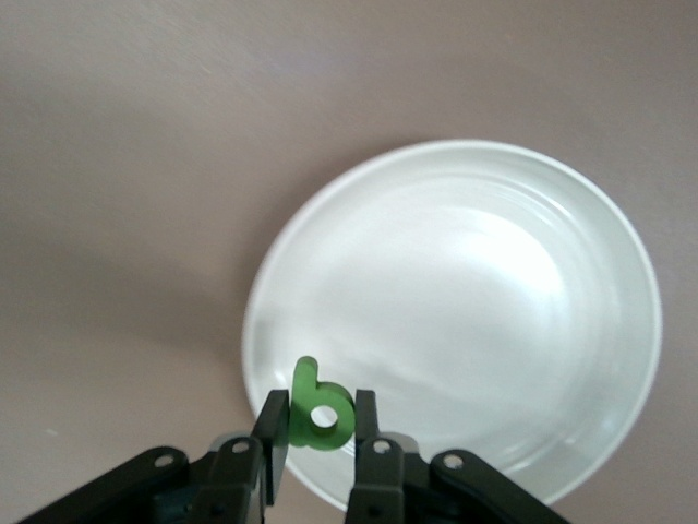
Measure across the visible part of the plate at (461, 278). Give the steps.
True size ≈ 19.2 cm
Opposite edges: (274, 244), (657, 363)
Apparent size = √((657 − 274)² + (363 − 244)²) = 401 px
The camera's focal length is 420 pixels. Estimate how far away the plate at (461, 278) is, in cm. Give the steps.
Depth = focal length × true size ÷ apparent size = 420 × 19.2 ÷ 401 = 20.1 cm
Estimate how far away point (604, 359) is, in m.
0.214
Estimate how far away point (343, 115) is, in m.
0.198
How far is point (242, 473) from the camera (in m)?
0.107
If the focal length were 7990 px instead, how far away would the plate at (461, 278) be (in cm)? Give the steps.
Depth = focal length × true size ÷ apparent size = 7990 × 19.2 ÷ 401 = 382.6 cm
